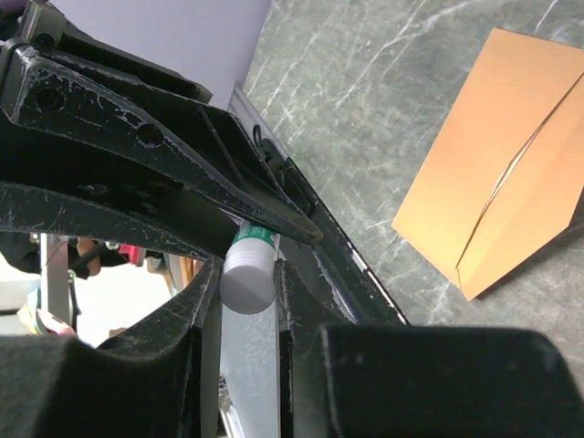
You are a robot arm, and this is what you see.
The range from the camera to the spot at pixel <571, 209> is twenty-nine centimetres.
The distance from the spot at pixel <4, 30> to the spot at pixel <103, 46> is six centimetres.
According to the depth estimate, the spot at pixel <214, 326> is twelve centimetres from the camera.
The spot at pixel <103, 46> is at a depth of fifteen centimetres.
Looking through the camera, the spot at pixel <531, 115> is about thirty-four centimetres away.
